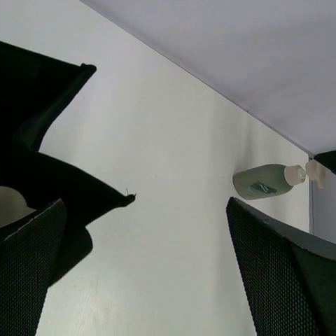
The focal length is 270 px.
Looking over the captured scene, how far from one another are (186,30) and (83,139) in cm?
36.0

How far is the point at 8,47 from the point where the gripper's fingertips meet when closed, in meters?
0.171

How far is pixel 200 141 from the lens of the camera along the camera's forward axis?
70.9 cm

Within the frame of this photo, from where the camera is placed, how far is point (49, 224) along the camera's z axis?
0.120 metres

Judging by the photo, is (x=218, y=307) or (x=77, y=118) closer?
(x=77, y=118)

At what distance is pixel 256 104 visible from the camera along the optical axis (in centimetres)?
84.2

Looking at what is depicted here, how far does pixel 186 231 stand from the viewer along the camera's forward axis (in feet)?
2.020

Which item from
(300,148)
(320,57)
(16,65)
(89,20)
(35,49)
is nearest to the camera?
(16,65)

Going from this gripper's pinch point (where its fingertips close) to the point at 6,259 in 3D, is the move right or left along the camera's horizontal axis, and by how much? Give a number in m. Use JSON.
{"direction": "left", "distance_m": 0.039}

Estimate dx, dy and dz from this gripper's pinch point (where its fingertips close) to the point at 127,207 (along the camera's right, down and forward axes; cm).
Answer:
(-6.9, 6.1, 39.7)

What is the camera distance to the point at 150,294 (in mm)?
528

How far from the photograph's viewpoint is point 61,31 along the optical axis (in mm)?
552

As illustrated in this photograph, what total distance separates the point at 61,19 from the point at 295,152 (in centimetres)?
81.7

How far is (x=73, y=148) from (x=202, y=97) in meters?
0.397

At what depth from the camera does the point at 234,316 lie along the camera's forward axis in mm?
638

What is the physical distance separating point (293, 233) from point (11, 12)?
2.029 feet

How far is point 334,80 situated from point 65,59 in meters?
0.657

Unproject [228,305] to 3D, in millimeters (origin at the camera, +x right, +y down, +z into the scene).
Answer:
(139, 317, 634)

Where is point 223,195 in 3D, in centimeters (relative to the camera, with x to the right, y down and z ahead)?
(13.9, 6.9, 71.1)

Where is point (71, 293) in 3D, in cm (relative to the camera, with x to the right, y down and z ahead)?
(-16.3, 21.2, 44.6)

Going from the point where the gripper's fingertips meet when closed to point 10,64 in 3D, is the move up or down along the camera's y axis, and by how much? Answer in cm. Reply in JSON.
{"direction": "up", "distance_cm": 10.5}

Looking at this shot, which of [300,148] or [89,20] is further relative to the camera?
[300,148]

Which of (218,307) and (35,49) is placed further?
(218,307)

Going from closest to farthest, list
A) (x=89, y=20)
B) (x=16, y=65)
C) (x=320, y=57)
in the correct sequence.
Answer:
(x=16, y=65)
(x=89, y=20)
(x=320, y=57)

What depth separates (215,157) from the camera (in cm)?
72.9

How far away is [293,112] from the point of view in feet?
2.805

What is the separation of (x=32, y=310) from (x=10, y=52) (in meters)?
0.195
